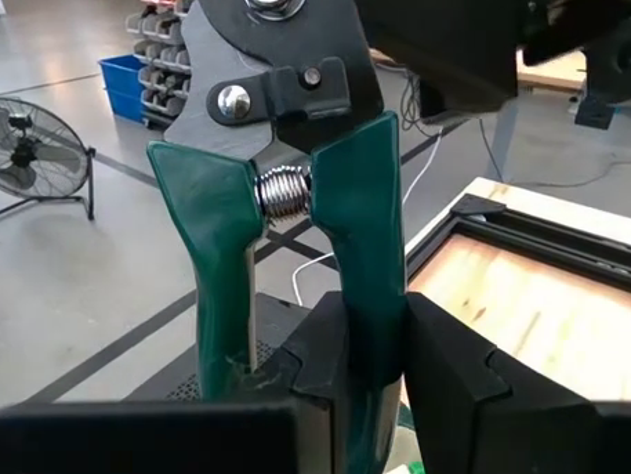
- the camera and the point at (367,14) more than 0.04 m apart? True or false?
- true
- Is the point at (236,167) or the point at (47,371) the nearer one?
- the point at (236,167)
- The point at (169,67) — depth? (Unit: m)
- approx. 3.15 m
